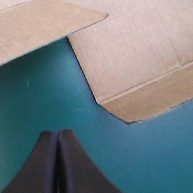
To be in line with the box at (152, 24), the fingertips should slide 8.2 cm to the right.
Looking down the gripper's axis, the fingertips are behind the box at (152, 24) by 14.6 cm.
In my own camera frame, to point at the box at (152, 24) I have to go up.
